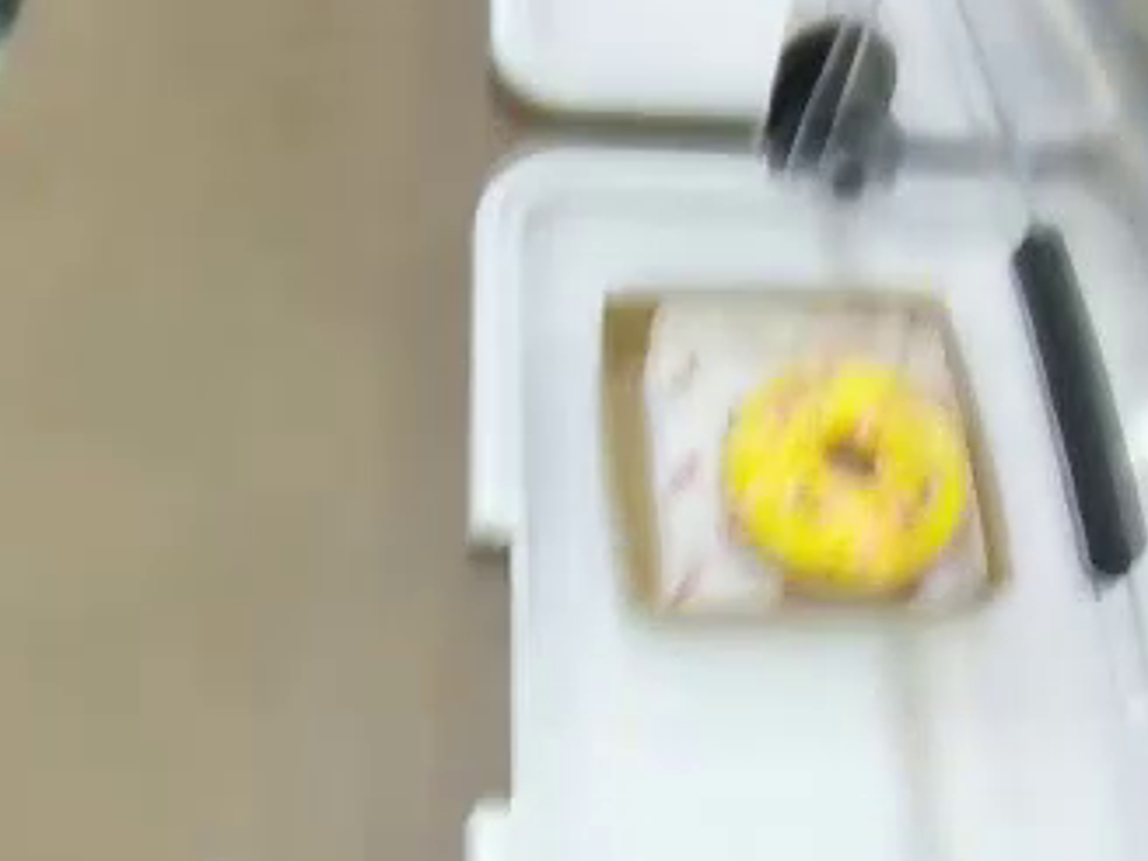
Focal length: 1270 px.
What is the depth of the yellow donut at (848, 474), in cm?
48.5
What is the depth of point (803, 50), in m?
0.508
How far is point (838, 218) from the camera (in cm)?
53.2
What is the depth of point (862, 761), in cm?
44.2
